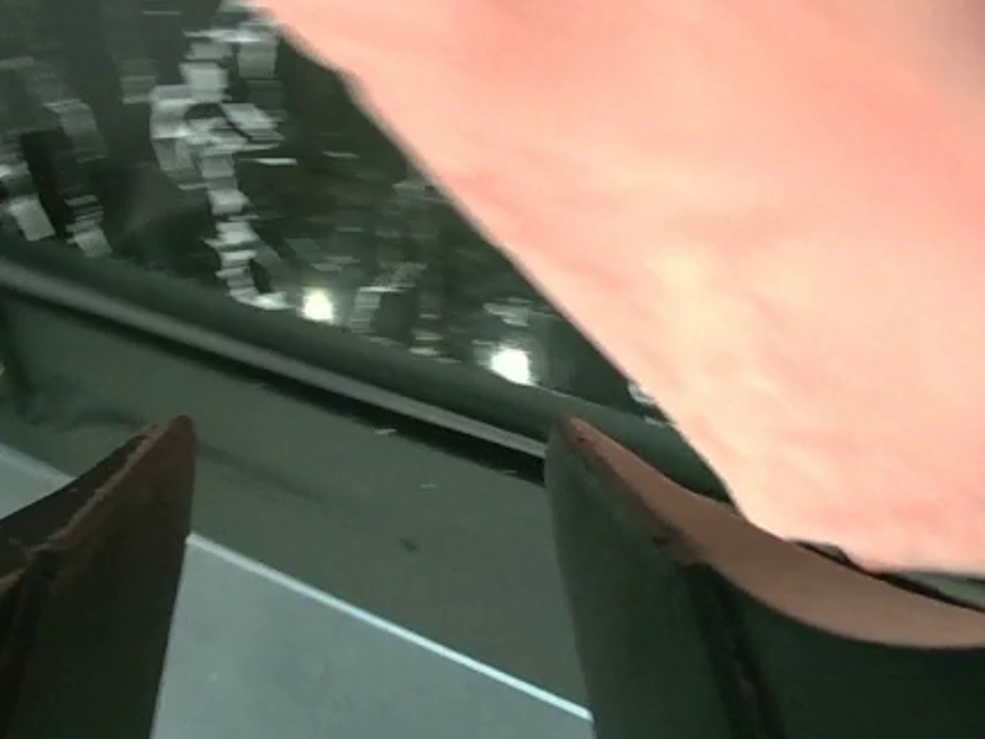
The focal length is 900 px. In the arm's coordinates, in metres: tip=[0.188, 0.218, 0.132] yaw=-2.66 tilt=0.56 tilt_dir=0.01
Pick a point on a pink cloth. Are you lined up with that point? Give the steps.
Pink cloth: at (740, 37)
Spot straight below the gripper: (607, 143)
Error right in the image: about 0.027 m
Error up in the image: about 0.033 m
Image right, in the arm's axes = (cos(yaw), sin(yaw)) = (cos(-2.66), sin(-2.66)) = (-0.886, -0.463)
Image up, in the arm's axes = (-sin(yaw), cos(yaw)) = (0.463, -0.886)
Move = error right * image right + error up * image up = 0.027 * (-0.886, -0.463) + 0.033 * (0.463, -0.886) = (-0.009, -0.042) m
Goal = tip + move = (0.188, 0.218) + (-0.009, -0.042) = (0.179, 0.176) m
Distance to move = sqrt((-0.009)^2 + (-0.042)^2) = 0.043 m
Lined up (within 0.02 m)? 0.043 >= 0.02, so no
